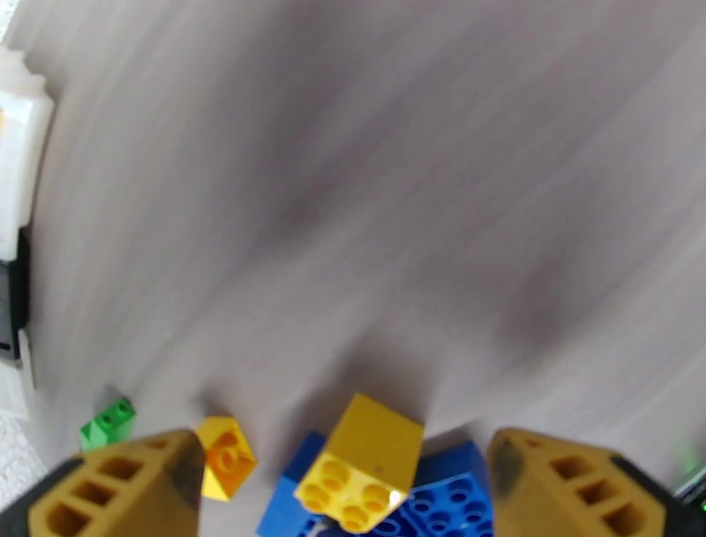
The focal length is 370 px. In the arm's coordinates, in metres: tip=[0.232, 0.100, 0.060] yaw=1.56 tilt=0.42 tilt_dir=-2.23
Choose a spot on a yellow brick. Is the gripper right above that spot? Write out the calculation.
Yellow brick: pixel (362, 464)
Where the gripper would land: (398, 378)
Offset right in the image ≈ -0.003 m
Offset up in the image ≈ -0.014 m
Image right, in the arm's axes = (cos(yaw), sin(yaw)) = (cos(1.56), sin(1.56)) = (0.011, 1.000)
Image up, in the arm's axes = (-sin(yaw), cos(yaw)) = (-1.000, 0.011)
Move = offset right · image right + offset up · image up = -0.003 · (0.011, 1.000) + (-0.014) · (-1.000, 0.011) = (0.014, -0.003) m
Target = tip + move = (0.232, 0.100) + (0.014, -0.003) = (0.246, 0.097) m
Distance to move = √(0.014² + (-0.003)²) = 0.014 m
Lined up (within 0.02 m)? 0.014 < 0.02, so yes
